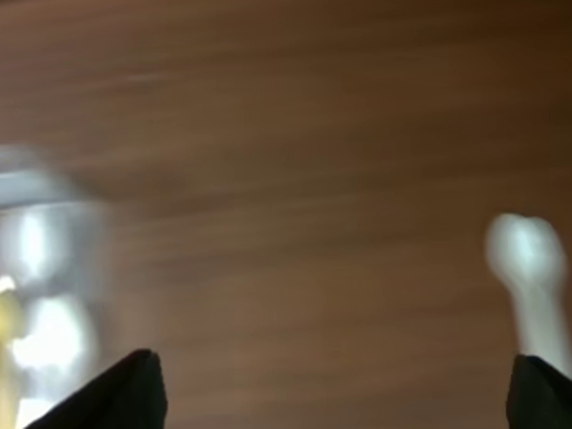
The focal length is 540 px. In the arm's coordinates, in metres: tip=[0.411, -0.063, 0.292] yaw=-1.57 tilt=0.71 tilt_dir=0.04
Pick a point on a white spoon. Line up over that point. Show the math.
White spoon: at (525, 249)
Going straight down, the gripper lands at: (349, 347)
Error right in the picture ≈ 0.132 m
Error up in the picture ≈ 0.070 m
Picture right, in the arm's axes = (cos(yaw), sin(yaw)) = (cos(-1.57), sin(-1.57)) = (0.001, -1.000)
Picture up, in the arm's axes = (-sin(yaw), cos(yaw)) = (1.000, 0.001)
Move = error right × picture right + error up × picture up = 0.132 × (0.001, -1.000) + 0.070 × (1.000, 0.001) = (0.070, -0.132) m
Target = tip + move = (0.411, -0.063) + (0.070, -0.132) = (0.481, -0.195) m
Length of the move = √(0.070² + (-0.132)²) = 0.149 m
Lined up already (within 0.02 m)? 0.149 ≥ 0.02, so no
